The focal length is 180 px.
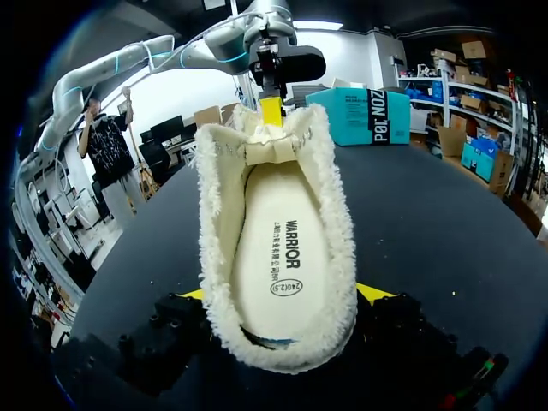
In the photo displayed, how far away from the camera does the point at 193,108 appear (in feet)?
7.946

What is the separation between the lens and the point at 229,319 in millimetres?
62

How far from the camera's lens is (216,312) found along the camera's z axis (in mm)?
64

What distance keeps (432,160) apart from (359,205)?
0.980 ft

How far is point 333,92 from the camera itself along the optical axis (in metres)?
0.325

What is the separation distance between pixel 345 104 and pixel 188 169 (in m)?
0.449

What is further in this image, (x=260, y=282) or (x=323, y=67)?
(x=323, y=67)

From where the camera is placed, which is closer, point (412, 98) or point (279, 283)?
point (279, 283)

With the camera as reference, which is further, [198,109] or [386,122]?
[198,109]

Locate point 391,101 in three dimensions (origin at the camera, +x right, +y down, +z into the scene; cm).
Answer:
(26.7, -29.4, 32.3)

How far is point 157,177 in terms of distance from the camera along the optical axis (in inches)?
76.23

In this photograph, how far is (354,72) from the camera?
2.413 meters

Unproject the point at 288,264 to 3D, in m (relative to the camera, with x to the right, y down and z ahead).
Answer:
(0.001, 0.027, 0.103)

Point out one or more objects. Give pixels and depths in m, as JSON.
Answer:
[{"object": "insole", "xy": [279, 257], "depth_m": 0.108}]

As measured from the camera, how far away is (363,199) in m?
0.195

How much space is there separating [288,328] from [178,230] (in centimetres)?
19.1

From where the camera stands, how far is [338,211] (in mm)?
76

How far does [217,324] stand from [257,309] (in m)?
0.024
